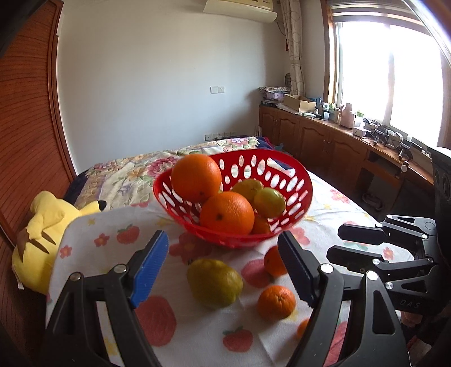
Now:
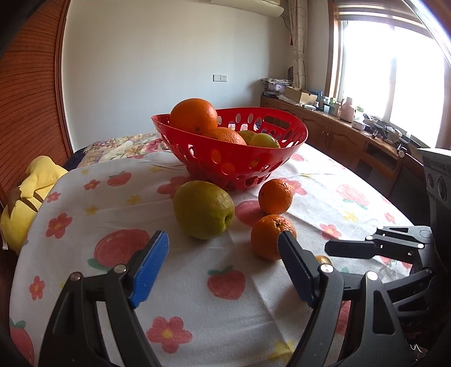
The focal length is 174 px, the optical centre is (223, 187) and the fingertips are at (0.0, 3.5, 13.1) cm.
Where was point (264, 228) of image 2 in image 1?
[268, 302]
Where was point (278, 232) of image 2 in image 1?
[280, 306]
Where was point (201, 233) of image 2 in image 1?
[215, 305]
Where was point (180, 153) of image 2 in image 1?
[186, 220]
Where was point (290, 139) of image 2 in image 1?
[295, 189]
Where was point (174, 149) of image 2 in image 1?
[179, 217]
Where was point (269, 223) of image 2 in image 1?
[272, 299]
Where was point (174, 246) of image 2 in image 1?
[192, 311]
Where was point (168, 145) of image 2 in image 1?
[173, 213]
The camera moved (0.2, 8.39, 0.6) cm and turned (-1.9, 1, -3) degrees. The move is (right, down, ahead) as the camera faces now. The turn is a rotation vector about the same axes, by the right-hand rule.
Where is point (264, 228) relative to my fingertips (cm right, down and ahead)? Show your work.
In image 1: (268, 302)
Lens distortion: too large to triangulate
Estimated depth ≈ 15.2 cm
Right of the camera ≈ 3.7 cm
Down from the camera ≈ 3.7 cm
Offset = (right, down, depth) - fingertips = (3.7, 3.7, 15.2) - (0.0, 3.5, 13.1) = (3.7, 0.2, 2.1) cm
If I closed now, would that point be between the fingertips? no
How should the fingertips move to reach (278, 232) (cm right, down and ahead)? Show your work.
In image 1: (280, 306)
Lens distortion: too large to triangulate
Estimated depth ≈ 14.6 cm
Right of the camera ≈ 4.9 cm
Down from the camera ≈ 4.0 cm
Offset = (right, down, depth) - fingertips = (4.9, 4.0, 14.6) - (0.0, 3.5, 13.1) = (4.9, 0.5, 1.5) cm
If I closed now, would that point be between the fingertips? maybe
